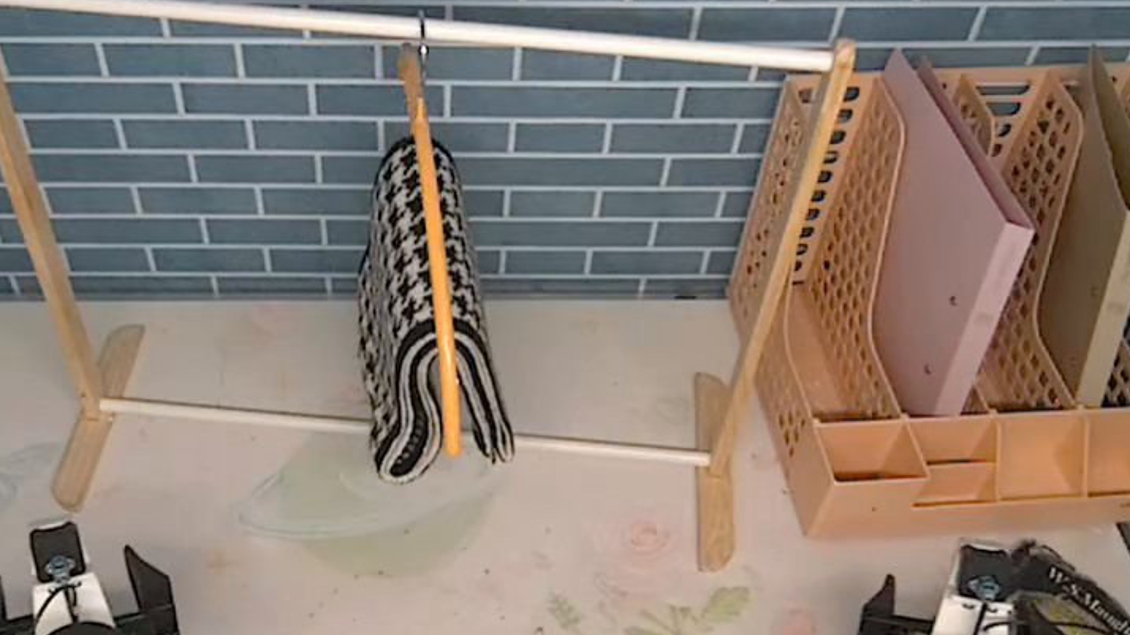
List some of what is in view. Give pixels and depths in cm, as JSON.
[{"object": "pink folder", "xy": [958, 238], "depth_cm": 89.0}, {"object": "tan folder", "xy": [1110, 217], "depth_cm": 90.1}]
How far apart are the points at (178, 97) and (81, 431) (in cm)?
33.0
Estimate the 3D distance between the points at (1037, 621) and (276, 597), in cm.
60.0
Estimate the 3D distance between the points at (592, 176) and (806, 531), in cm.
39.5
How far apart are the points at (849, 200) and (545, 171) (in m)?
0.291
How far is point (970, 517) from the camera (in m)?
1.048
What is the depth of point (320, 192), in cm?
115.4
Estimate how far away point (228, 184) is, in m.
1.159
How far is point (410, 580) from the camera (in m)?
1.022
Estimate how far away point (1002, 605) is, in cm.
78.0
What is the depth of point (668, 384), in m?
1.171
